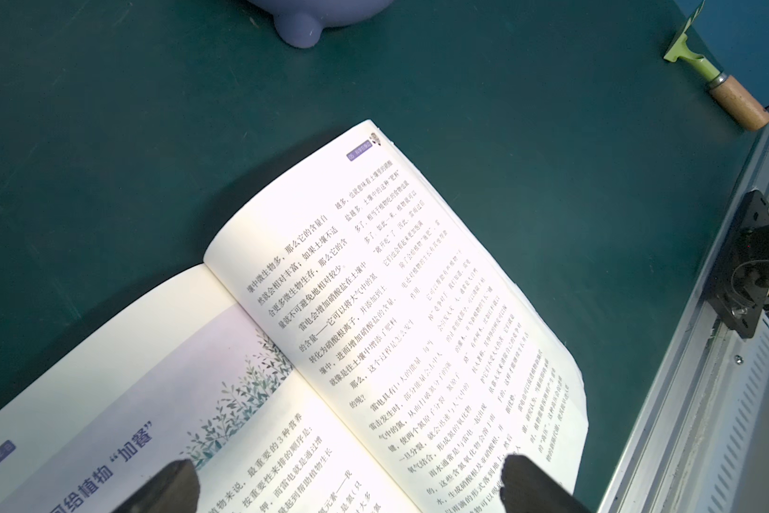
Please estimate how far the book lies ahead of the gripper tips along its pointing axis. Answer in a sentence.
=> I'd say 6.7 cm.
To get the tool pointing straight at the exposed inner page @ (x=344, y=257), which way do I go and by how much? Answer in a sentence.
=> Jog 0.4 cm to the left and 1.4 cm up.
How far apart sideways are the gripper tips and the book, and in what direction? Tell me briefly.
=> 0.2 cm to the left or so.
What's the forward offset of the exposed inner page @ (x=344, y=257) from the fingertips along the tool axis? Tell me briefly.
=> 9.6 cm from the fingertips.
